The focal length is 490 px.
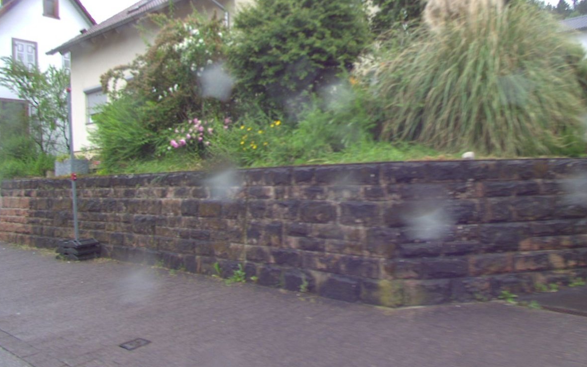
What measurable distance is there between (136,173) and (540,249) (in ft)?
22.5

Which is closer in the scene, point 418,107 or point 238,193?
point 418,107

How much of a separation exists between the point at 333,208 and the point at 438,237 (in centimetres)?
120

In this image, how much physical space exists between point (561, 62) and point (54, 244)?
958 cm

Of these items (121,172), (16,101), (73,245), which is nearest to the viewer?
(73,245)

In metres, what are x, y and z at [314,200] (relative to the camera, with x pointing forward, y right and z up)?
(5.69, 0.25, -0.19)

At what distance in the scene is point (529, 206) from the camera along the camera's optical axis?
5.07 metres

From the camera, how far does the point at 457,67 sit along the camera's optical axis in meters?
5.98

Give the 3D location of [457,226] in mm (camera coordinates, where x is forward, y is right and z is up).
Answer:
(5001, 1701, -433)

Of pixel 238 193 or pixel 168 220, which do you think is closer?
pixel 238 193

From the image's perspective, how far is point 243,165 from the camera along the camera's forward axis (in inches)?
303

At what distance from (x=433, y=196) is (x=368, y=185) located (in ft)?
2.28

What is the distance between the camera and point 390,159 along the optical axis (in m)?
5.67

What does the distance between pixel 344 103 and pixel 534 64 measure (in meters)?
2.47

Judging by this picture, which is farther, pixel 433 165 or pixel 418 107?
pixel 418 107

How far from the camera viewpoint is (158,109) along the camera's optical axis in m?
9.88

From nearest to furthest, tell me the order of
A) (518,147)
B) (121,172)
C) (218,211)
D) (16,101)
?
(518,147) < (218,211) < (121,172) < (16,101)

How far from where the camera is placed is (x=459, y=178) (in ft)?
16.7

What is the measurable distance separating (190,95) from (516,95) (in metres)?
6.13

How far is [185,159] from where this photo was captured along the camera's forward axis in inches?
384

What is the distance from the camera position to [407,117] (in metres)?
6.09

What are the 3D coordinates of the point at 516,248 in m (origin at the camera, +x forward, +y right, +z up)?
(5.03, 2.36, -0.67)

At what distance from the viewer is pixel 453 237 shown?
4.98 metres
